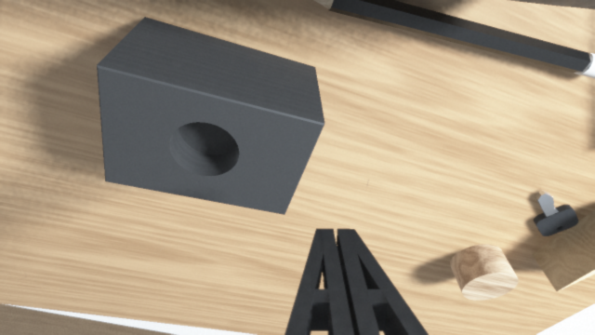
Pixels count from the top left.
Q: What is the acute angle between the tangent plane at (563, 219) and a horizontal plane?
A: 0°
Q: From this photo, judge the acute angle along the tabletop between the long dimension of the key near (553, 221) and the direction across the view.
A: 50°
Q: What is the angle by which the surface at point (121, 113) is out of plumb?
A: 90°
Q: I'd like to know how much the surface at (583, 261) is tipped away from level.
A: 90°
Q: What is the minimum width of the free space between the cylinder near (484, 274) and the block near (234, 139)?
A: 14.0cm
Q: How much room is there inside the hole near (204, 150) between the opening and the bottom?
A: 1.1cm
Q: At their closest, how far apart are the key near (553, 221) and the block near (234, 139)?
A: 14.0cm
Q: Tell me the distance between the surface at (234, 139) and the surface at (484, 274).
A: 17.7cm
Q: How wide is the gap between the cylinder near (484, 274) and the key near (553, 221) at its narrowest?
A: 2.4cm
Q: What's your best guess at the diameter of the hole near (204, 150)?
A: 2.2cm
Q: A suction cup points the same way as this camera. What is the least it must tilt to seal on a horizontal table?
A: 41°
